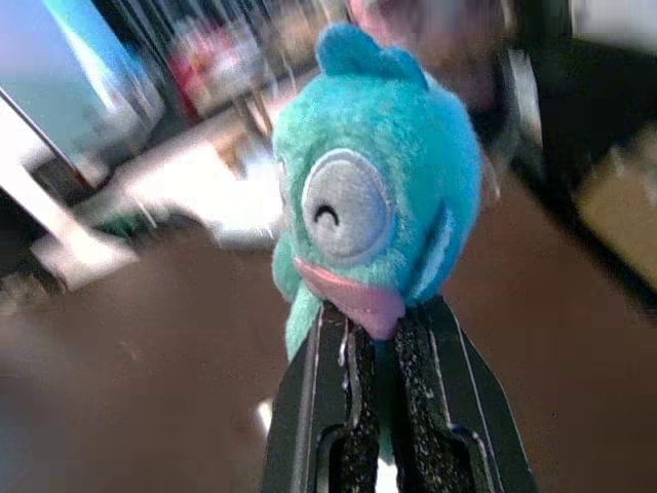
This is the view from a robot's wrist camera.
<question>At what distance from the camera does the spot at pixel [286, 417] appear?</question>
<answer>6.7 cm</answer>
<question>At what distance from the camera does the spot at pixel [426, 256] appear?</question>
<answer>7.6 cm</answer>
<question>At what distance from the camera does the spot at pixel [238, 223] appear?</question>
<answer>55.3 cm</answer>
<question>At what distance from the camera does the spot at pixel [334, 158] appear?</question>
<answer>7.9 cm</answer>
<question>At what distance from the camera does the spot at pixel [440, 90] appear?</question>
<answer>8.2 cm</answer>
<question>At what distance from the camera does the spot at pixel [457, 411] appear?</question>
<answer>6.5 cm</answer>
